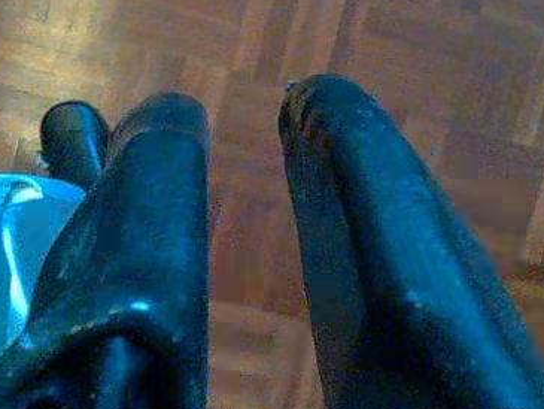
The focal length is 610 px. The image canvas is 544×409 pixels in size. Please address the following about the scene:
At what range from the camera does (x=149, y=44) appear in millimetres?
636

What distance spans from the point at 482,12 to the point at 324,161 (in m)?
0.685

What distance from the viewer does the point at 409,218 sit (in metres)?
0.062

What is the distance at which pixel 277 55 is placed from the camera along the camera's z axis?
0.661 m

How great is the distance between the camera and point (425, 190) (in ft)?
0.213

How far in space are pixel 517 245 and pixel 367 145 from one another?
0.750 meters

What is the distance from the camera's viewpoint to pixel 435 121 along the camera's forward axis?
70.7 cm

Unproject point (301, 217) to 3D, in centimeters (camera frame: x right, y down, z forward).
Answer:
(0.4, 0.2, 8.1)

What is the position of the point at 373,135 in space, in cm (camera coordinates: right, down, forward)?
(1.2, -0.8, 7.1)

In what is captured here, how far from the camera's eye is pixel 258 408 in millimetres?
755

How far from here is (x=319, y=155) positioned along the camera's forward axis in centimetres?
7.5

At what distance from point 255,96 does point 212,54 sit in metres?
0.067

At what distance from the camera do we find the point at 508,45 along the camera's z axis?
696 millimetres

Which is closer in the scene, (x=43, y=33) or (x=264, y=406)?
(x=43, y=33)

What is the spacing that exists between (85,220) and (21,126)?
0.636 m

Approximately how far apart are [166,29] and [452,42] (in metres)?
0.324

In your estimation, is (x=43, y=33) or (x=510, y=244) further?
(x=510, y=244)

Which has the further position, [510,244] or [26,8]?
[510,244]

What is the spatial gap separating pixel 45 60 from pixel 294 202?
0.613m

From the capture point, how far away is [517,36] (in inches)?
27.35

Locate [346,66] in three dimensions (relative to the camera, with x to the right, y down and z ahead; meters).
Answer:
(0.083, -0.155, 0.673)
